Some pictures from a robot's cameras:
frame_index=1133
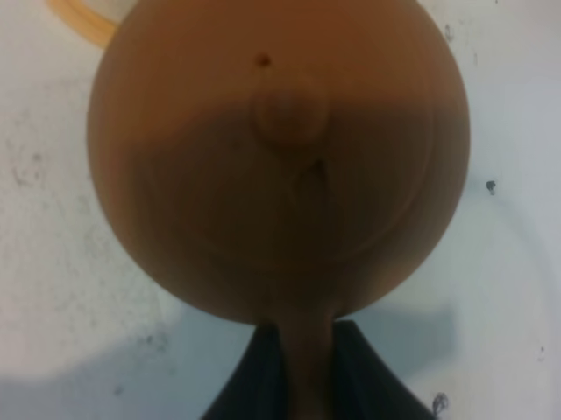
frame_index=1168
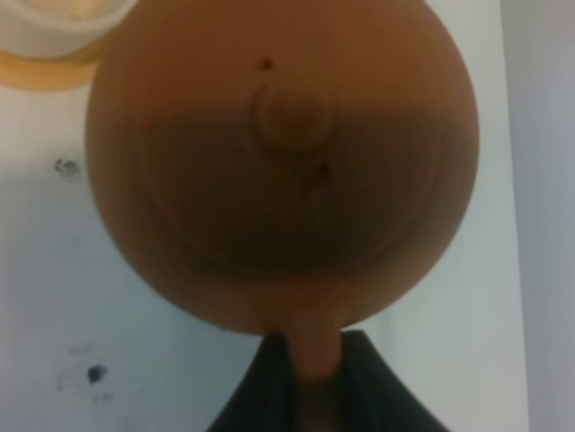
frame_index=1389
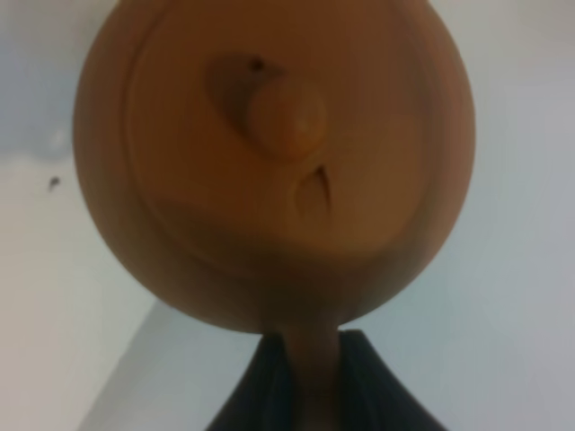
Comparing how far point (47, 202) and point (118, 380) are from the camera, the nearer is point (47, 202).
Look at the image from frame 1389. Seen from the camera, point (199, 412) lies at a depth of 42.4 cm.
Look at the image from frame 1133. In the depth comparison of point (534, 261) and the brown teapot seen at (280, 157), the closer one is the brown teapot seen at (280, 157).
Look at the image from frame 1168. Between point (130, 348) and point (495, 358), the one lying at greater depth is point (495, 358).
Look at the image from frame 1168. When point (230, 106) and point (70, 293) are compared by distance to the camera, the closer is point (230, 106).
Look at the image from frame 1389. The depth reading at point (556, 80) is 34.9 cm.
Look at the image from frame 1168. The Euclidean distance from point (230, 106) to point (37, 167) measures 7.3 cm.
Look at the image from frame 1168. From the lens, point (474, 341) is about 34.1 cm away.
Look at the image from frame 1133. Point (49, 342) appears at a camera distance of 15.6 cm.
